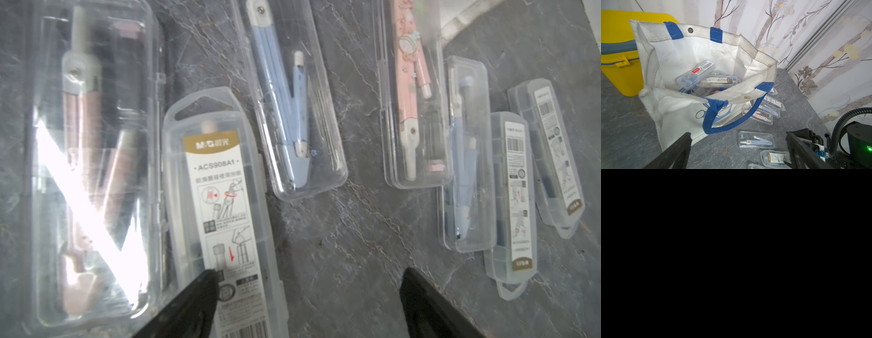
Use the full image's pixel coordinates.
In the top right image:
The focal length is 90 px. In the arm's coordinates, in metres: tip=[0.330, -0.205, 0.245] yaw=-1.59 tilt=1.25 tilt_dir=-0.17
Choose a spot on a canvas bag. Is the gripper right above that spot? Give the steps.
Canvas bag: at (677, 54)
Where the gripper would land: (704, 162)
Offset right in the image ~ -0.130 m
Offset up in the image ~ 0.181 m
Image right, in the arm's axes = (cos(yaw), sin(yaw)) = (cos(-1.59), sin(-1.59)) = (-0.019, -1.000)
Image up, in the arm's axes = (-sin(yaw), cos(yaw)) = (1.000, -0.019)
Move = offset right * image right + offset up * image up = -0.130 * (-0.019, -1.000) + 0.181 * (1.000, -0.019) = (0.183, 0.127) m
Target = tip + move = (0.330, -0.205) + (0.183, 0.127) = (0.513, -0.078) m
Length of the move = sqrt(0.183**2 + 0.127**2) = 0.223 m
Lined up (within 0.02 m)? 0.223 >= 0.02, so no
